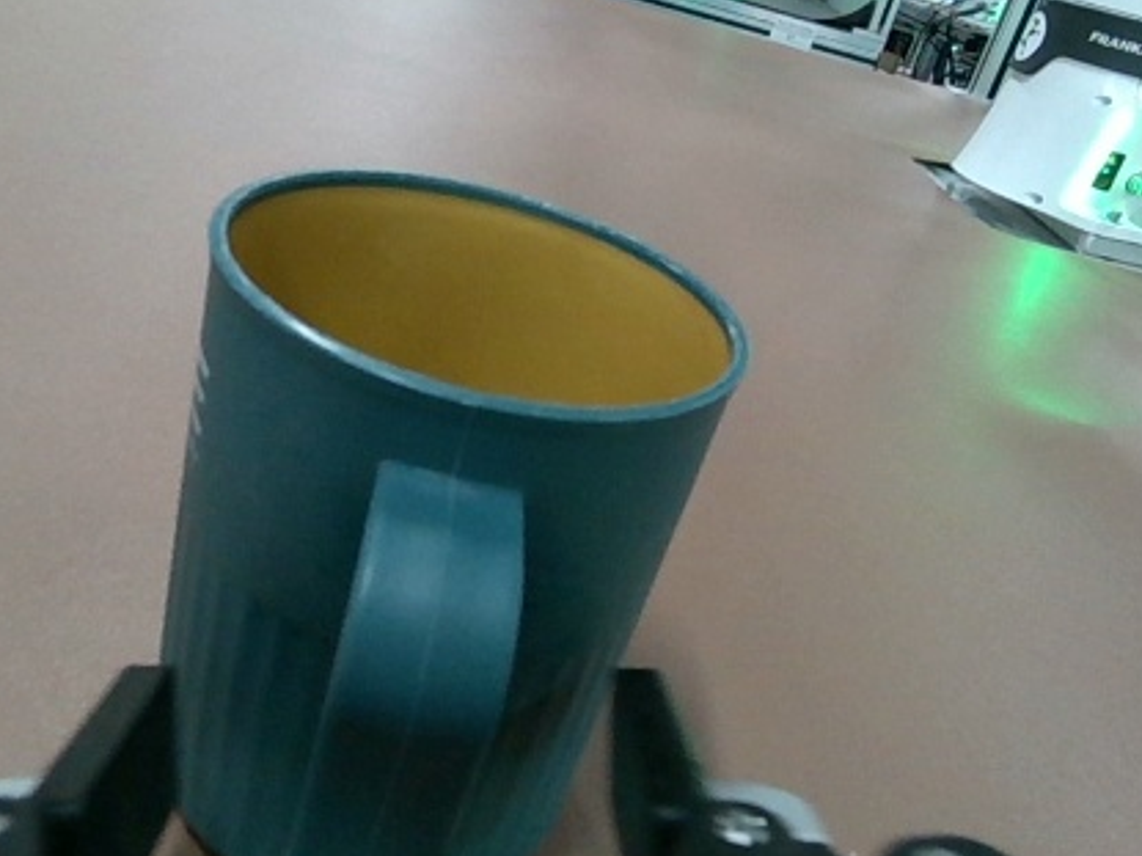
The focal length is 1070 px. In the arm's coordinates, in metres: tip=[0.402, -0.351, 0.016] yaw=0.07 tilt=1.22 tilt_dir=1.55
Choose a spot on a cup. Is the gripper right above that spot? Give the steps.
Cup: at (455, 430)
Going straight down, the gripper lands at: (360, 829)
Offset right in the image ≈ -0.003 m
Offset up in the image ≈ -0.017 m, ignoring height (the point only appears above the landing spot because of the viewpoint)
Image right, in the arm's axes = (cos(yaw), sin(yaw)) = (cos(0.07), sin(0.07)) = (0.998, 0.070)
Image up, in the arm's axes = (-sin(yaw), cos(yaw)) = (-0.070, 0.998)
Move = offset right * image right + offset up * image up = -0.003 * (0.998, 0.070) + (-0.017) * (-0.070, 0.998) = (-0.002, -0.017) m
Goal = tip + move = (0.402, -0.351) + (-0.002, -0.017) = (0.400, -0.368) m
Length of the move = sqrt((-0.002)^2 + (-0.017)^2) = 0.017 m
Lined up (within 0.02 m)? 0.017 < 0.02, so yes
